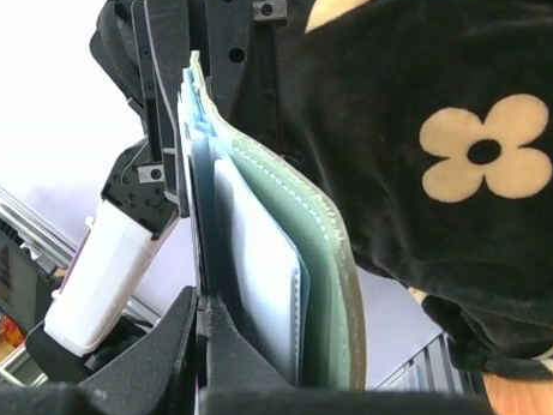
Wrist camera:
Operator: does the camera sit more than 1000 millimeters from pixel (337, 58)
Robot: No
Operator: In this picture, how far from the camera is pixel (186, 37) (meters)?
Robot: 0.245 meters
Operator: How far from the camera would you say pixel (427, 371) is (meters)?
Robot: 0.721 meters
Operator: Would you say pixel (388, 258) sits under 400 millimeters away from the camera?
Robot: No
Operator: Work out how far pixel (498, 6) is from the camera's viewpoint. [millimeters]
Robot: 450 millimeters
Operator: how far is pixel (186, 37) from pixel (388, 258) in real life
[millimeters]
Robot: 409 millimeters
